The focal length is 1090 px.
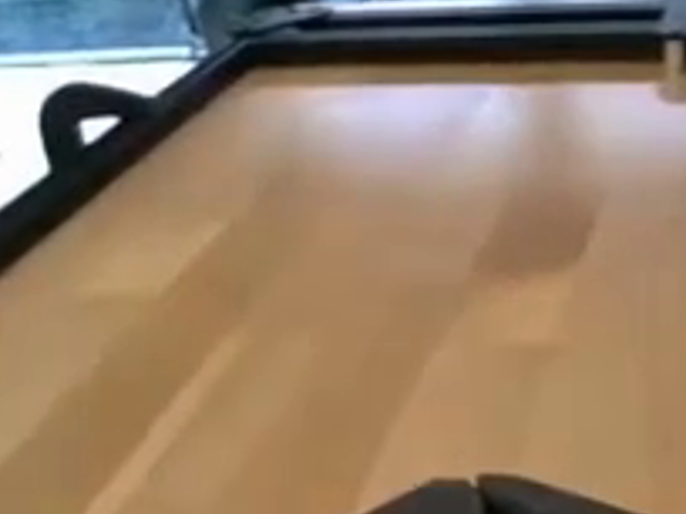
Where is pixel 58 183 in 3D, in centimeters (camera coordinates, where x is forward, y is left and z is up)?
(62.8, 16.0, 4.1)

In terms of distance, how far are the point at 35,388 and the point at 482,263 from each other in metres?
0.212

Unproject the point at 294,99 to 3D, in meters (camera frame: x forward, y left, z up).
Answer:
(0.807, 0.035, 0.113)

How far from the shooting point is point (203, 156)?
28.43 inches

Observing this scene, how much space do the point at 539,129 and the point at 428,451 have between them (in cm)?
32.9

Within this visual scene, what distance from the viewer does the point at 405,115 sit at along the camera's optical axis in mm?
735

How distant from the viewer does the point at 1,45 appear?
9.483 ft

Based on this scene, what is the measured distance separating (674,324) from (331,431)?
14.7 cm

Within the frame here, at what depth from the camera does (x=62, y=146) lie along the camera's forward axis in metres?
0.657

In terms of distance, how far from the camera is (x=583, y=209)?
556 mm

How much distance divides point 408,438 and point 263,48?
0.482 meters

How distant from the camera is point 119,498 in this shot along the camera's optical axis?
1.288 ft

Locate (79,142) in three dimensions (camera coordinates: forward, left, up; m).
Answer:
(0.661, 0.157, 0.067)

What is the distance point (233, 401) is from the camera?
0.442 m

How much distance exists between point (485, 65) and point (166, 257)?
1.016ft

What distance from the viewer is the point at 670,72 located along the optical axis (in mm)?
725

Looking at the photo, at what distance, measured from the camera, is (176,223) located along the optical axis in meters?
0.626
